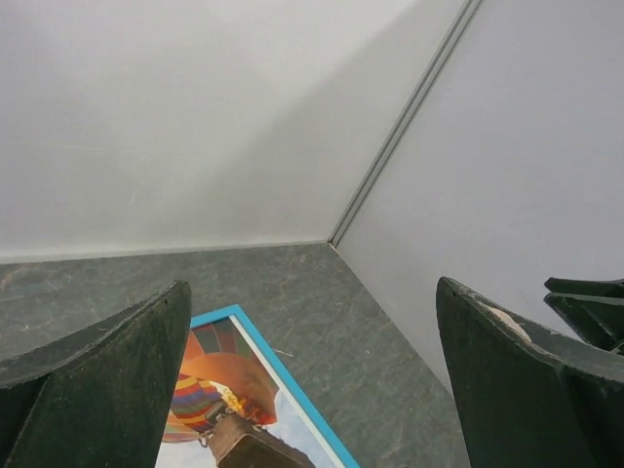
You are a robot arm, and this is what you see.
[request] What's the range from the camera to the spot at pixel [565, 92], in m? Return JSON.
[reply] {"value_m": 0.832}
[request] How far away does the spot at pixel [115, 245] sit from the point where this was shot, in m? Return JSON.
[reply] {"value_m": 0.906}
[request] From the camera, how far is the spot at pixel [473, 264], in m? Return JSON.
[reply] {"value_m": 0.986}
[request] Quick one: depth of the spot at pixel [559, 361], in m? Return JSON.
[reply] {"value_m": 0.076}
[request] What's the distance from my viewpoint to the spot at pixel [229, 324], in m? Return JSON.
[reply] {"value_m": 0.876}
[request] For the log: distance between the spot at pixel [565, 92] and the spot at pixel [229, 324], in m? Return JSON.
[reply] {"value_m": 0.827}
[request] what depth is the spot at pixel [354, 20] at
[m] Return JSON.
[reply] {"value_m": 0.859}
